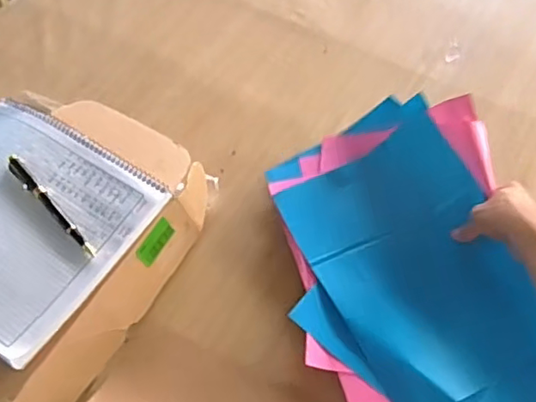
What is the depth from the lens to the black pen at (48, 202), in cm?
58.7
